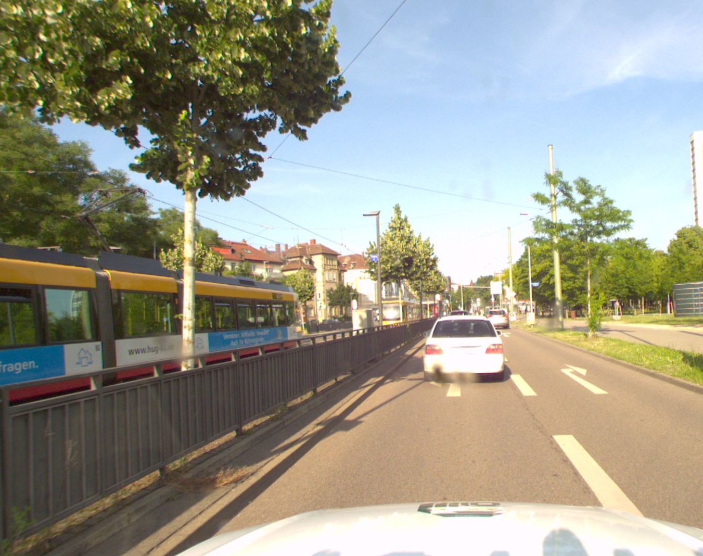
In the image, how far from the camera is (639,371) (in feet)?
35.6

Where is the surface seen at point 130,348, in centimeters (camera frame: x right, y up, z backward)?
(-549, -185, -1443)

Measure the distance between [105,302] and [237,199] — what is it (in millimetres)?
7538

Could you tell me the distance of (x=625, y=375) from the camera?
10496 mm

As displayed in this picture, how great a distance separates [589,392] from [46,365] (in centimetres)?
1100

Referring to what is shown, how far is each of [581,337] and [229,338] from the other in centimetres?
1464

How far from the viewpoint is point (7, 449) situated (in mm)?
3083

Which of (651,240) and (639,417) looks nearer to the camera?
(639,417)

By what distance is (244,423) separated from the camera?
592 cm

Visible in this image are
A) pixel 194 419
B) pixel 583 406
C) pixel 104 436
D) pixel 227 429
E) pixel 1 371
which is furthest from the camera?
pixel 1 371

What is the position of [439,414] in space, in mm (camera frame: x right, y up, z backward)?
(1394, -2067, -7516)

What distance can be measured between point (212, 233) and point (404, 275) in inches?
926

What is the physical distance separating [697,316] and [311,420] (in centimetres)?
3449

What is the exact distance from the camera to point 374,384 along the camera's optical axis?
10.2 m

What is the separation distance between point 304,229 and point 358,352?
2101 cm

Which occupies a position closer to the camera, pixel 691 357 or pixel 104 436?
pixel 104 436

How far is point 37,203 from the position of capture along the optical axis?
32.9 meters

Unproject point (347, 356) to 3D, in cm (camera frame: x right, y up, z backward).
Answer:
(2, -167, -1098)

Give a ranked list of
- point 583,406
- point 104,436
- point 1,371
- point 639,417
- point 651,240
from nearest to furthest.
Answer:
point 104,436 → point 639,417 → point 583,406 → point 1,371 → point 651,240

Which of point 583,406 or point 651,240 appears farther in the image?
point 651,240

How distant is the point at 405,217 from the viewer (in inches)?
1018

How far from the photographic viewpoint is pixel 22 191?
28853 millimetres

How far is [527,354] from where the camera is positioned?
1643 cm
